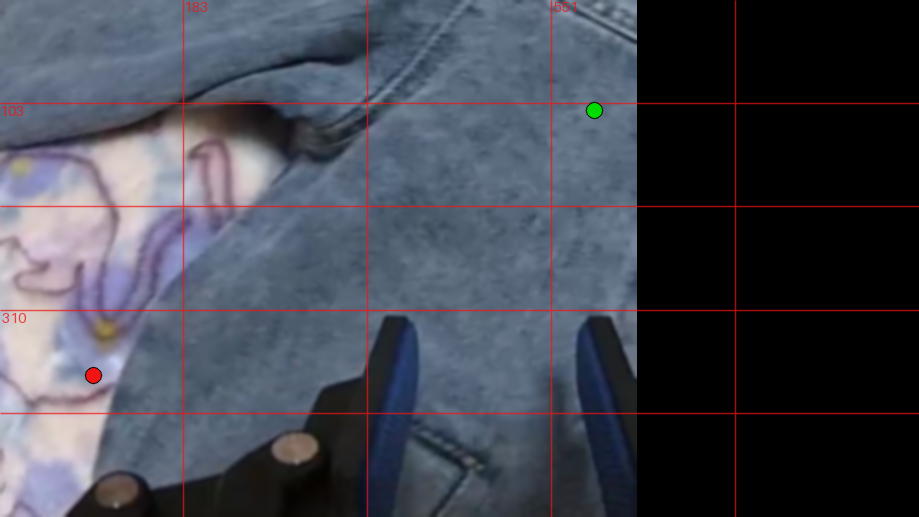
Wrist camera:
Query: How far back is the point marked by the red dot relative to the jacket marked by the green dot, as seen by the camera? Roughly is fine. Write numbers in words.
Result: Forty-two millimetres
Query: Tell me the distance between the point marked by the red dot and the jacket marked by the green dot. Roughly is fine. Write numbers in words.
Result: One hundred seventy-nine millimetres
